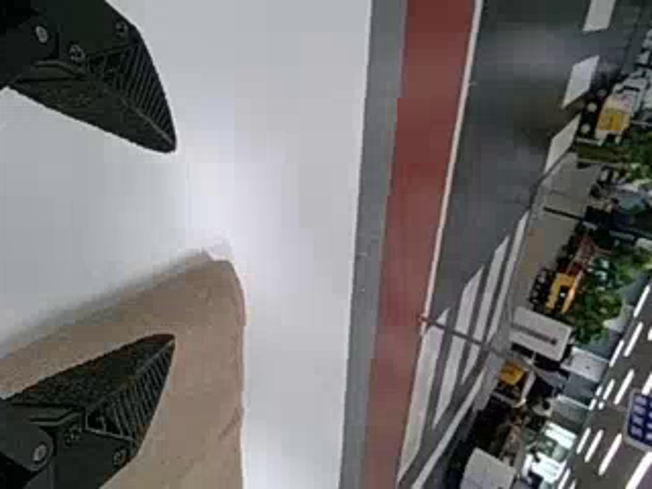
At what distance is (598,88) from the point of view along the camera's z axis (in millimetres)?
7804

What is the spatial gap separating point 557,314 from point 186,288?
958.7cm

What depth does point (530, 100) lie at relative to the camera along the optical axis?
437.5cm

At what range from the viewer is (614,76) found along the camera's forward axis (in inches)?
351.97

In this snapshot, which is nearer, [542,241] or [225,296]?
[225,296]

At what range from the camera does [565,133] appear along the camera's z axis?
6.646 m

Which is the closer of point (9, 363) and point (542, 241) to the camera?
point (9, 363)

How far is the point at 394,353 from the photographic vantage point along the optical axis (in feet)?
11.426

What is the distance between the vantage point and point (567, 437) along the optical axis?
373.26 inches

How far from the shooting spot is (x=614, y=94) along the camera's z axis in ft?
24.726

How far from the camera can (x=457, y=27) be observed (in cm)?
247.7

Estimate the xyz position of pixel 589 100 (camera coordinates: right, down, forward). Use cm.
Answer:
(464.6, -253.0, 754.2)

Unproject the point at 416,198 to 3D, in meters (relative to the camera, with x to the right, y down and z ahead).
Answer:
(0.583, -0.294, 2.812)

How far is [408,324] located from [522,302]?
19.156 feet

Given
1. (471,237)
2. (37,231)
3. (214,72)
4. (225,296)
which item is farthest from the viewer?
(471,237)

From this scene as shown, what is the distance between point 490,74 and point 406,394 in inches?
112.97

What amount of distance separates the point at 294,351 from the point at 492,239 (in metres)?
4.741

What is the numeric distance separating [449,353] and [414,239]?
99.47 inches

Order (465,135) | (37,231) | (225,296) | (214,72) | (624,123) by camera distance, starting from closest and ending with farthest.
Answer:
(37,231), (214,72), (225,296), (465,135), (624,123)

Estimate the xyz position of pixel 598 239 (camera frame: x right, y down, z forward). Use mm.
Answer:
(7109, -132, 11221)

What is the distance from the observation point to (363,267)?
253.1cm

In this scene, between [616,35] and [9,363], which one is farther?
[616,35]

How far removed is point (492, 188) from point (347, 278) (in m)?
4.007
